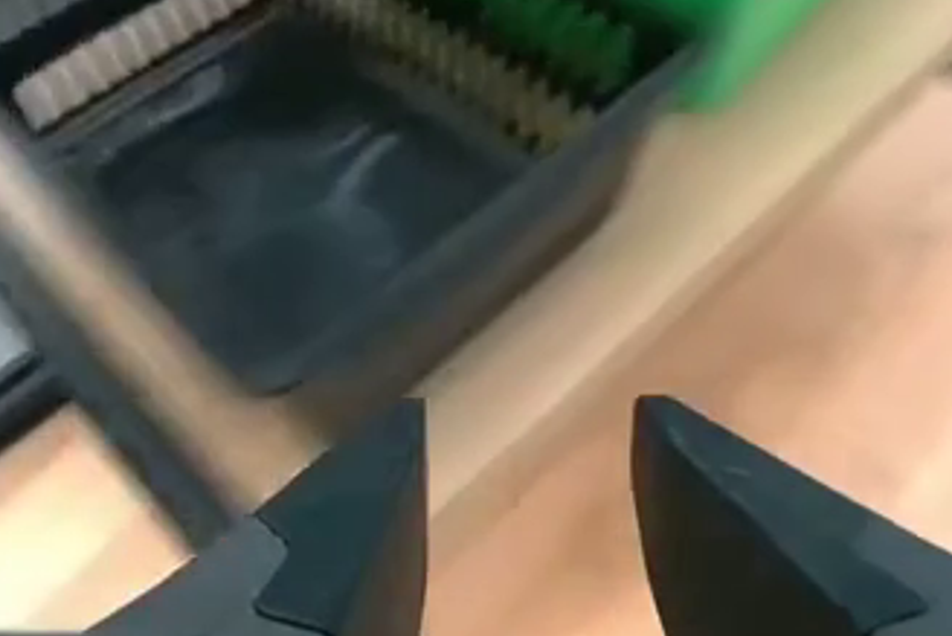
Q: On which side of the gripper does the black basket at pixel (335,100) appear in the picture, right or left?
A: Left.
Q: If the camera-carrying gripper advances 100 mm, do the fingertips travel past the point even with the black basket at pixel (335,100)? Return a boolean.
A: False
